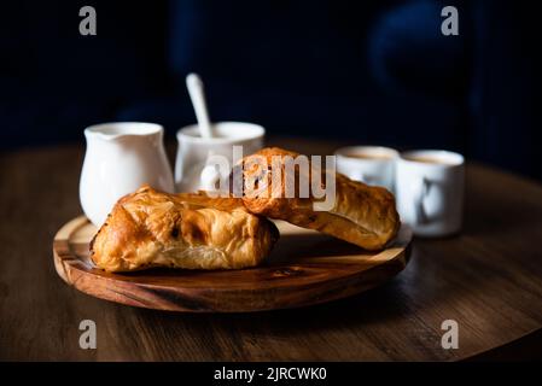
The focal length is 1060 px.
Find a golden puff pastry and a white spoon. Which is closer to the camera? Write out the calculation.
Golden puff pastry: pixel (180, 234), depth ≈ 65.9 cm
White spoon: pixel (199, 104), depth ≈ 83.8 cm
Comparison: 65.9 < 83.8
Closer to the camera: golden puff pastry
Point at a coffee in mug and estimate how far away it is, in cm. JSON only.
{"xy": [431, 191], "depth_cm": 81.3}
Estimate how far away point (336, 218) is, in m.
0.70
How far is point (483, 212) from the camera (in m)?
0.88
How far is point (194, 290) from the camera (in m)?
0.64
